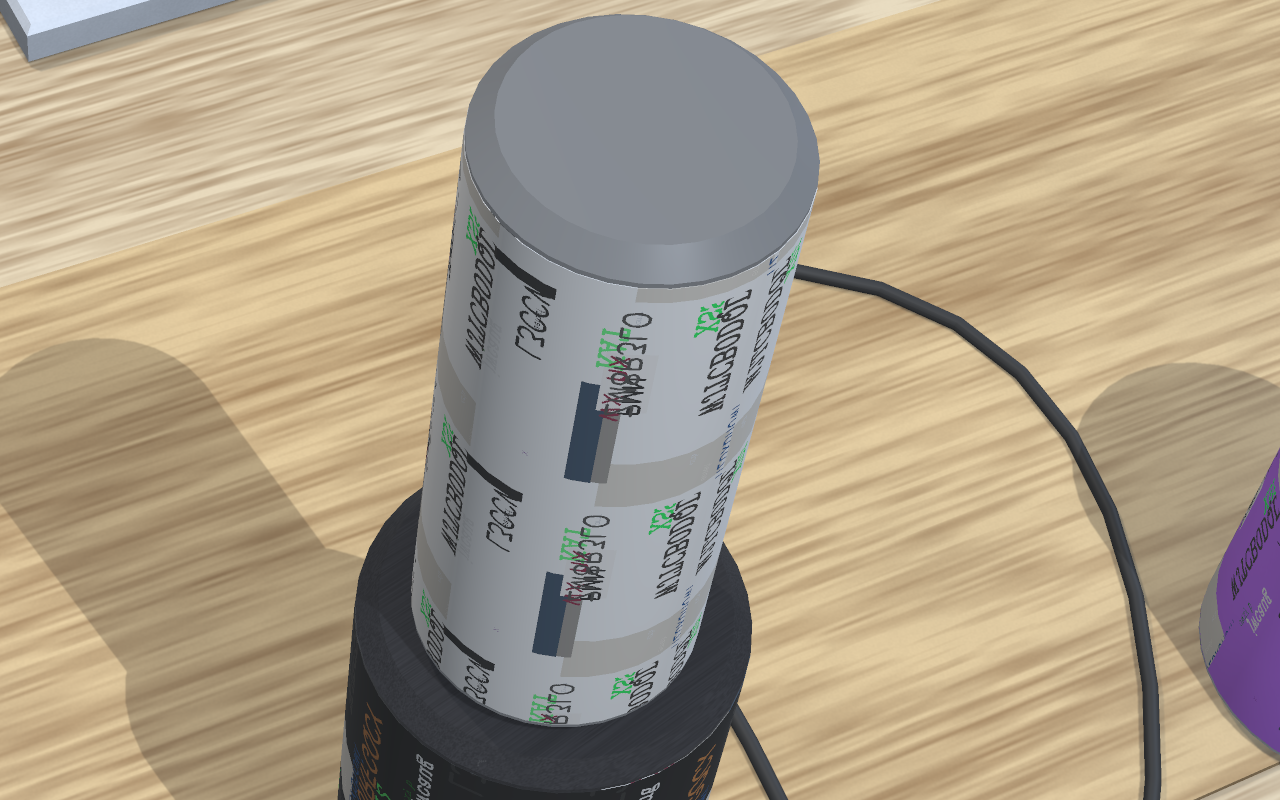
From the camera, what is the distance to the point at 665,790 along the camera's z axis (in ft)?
1.739

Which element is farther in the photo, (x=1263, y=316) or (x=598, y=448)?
(x=1263, y=316)

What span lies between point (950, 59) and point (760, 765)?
24.6 cm

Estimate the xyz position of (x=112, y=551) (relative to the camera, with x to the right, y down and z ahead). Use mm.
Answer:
(-127, 37, 699)

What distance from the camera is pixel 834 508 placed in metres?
0.733

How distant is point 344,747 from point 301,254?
0.223 meters

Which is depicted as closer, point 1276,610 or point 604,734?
point 604,734

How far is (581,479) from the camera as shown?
45.2 cm

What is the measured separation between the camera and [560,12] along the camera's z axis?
827 mm

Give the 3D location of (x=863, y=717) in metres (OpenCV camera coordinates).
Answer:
(0.054, 0.076, 0.698)

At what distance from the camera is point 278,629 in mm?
692

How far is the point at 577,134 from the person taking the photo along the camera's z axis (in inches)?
16.65

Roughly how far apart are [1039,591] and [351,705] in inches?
9.31

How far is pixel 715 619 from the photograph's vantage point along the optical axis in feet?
1.758

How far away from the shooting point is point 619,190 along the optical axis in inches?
16.44

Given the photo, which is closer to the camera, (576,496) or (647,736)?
(576,496)

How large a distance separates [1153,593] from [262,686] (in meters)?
0.224

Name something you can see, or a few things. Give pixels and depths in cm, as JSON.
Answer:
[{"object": "can", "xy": [602, 358], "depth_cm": 42.7}]
